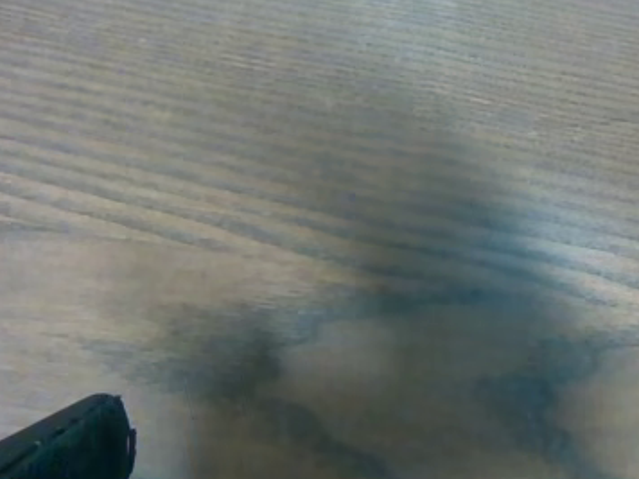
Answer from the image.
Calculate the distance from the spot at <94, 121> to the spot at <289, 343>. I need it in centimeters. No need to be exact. 11
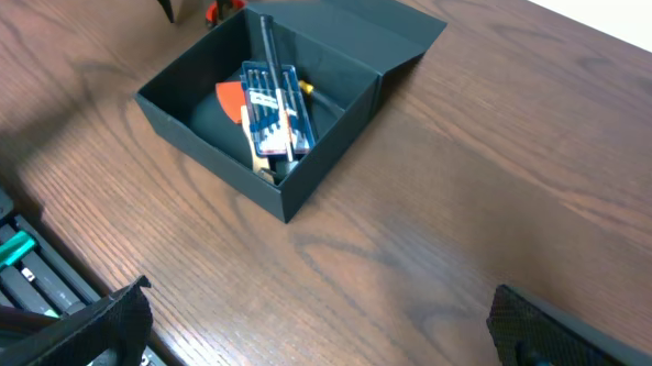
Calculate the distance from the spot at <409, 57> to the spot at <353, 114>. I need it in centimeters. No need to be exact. 15
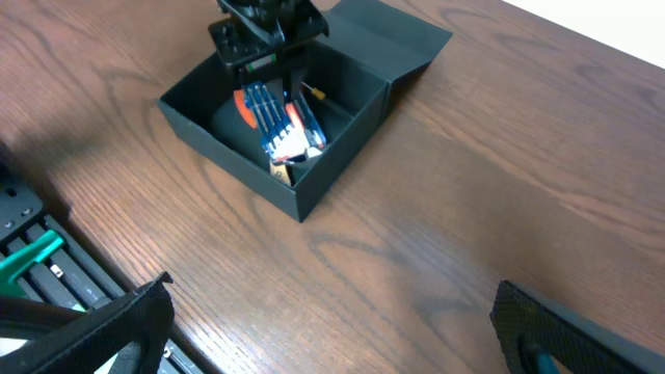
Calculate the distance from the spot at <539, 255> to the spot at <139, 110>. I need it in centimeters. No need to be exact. 54
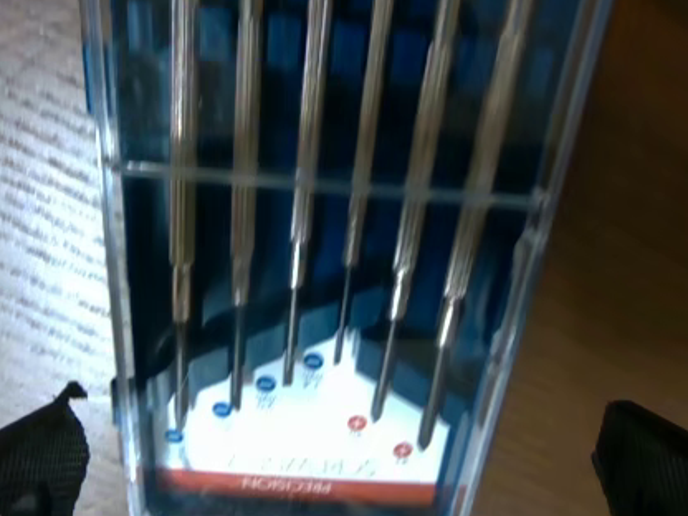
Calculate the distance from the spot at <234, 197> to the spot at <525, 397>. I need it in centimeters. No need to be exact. 8
